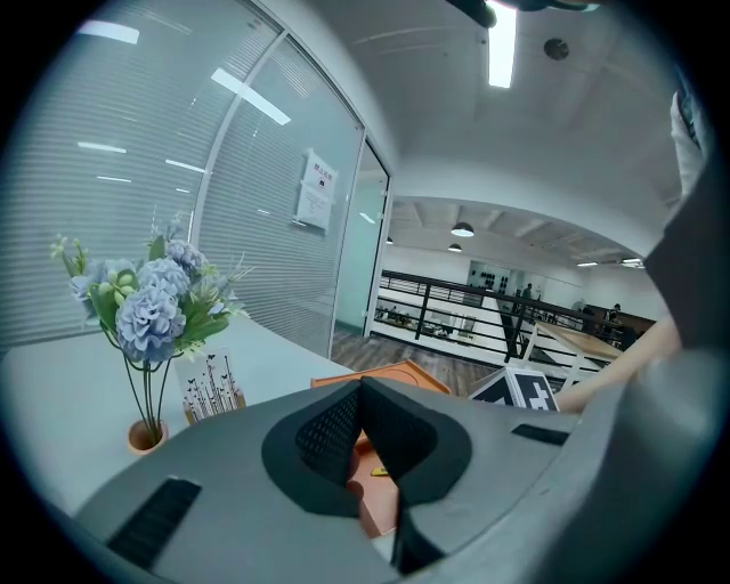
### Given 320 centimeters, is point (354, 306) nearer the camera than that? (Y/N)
Y

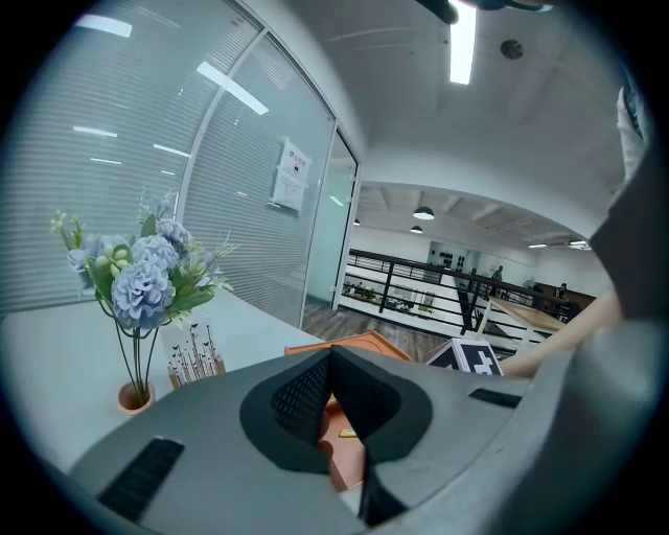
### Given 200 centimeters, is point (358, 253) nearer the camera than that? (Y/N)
N

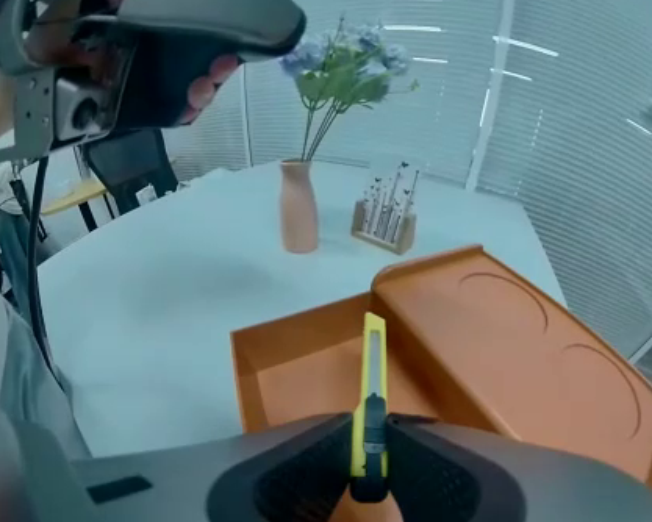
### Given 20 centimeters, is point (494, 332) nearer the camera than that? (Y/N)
Y

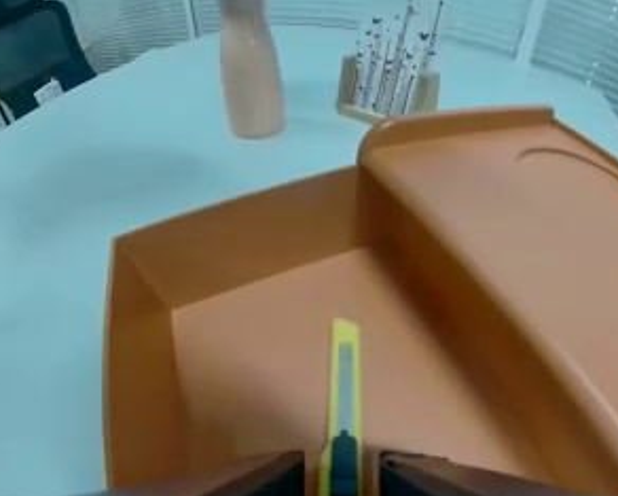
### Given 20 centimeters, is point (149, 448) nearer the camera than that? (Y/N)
Y

